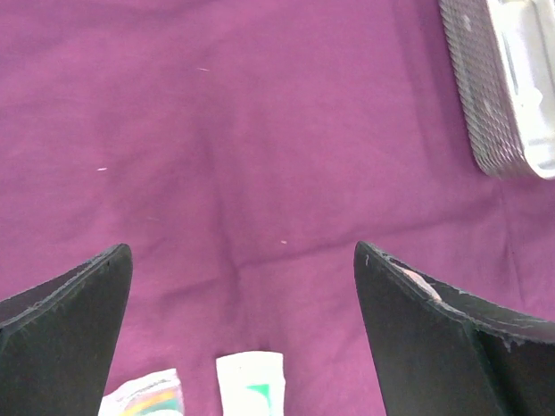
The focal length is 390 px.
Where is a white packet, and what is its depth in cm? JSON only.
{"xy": [249, 370], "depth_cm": 34.7}
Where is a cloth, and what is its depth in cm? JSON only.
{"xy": [219, 126], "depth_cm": 36.5}
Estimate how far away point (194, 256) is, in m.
0.350
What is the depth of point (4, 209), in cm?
31.9
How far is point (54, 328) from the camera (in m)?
0.088
